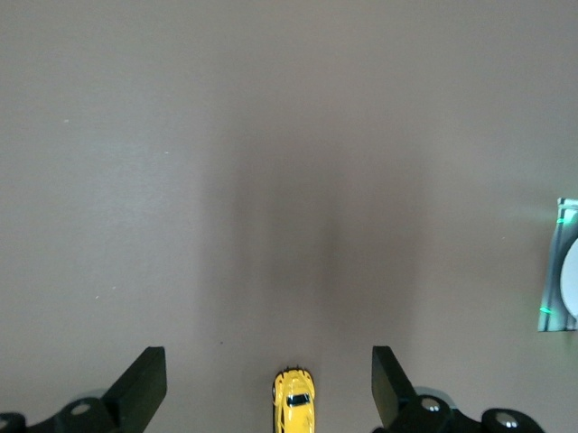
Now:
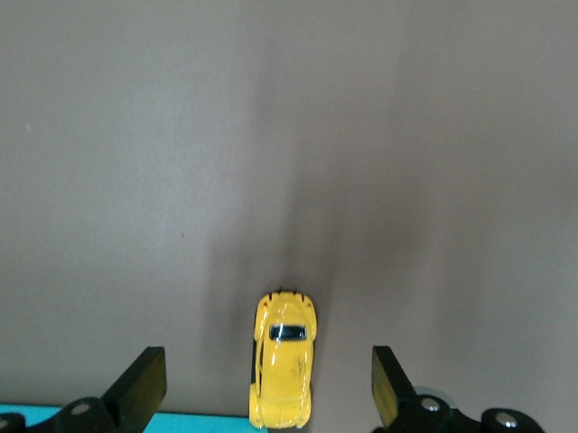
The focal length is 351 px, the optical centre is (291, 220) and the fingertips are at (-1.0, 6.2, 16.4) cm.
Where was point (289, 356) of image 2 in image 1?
[300, 415]
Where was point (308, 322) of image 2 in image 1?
[309, 389]
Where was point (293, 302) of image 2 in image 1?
[298, 377]
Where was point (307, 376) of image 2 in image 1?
[312, 426]
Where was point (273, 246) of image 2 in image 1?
[281, 338]
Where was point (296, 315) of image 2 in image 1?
[301, 386]
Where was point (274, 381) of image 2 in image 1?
[292, 431]
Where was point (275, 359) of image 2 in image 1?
[291, 416]
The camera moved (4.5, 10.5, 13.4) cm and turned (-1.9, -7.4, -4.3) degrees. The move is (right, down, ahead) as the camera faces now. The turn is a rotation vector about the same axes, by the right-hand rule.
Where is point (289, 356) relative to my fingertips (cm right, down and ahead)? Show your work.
In image 1: (300, 415)
Lens distortion: small
Corrected for the turn = (300, 415) rotated by (1.9, 7.4, 4.3) degrees = (331, 404)
Parallax in y = 404 - 356 = 48 px
Pixels from centre = 404 - 220 = 184 px
Depth = (focal length * move down - pixels from centre * move ahead) / parallax = (351 * 10.5 - 184 * 13.4) / 48 = (3685.5 - 2465.6) / 48 = 1219.9 / 48 = 25.4 cm
Right of the camera = (x - centre x) * depth / focal length = (289 - 291) * 25.4 / 351 = -0.1 cm
Down from the camera = (y - centre y) * depth / focal length = (356 - 220) * 25.4 / 351 = 9.8 cm
From the fingertips = (right, down, depth) - fingertips = (-0.1, 9.8, 25.4) - (-1.0, 6.2, 16.4) = (0.9, 3.6, 9.0) cm
Would the fingertips close on that exact spot? no
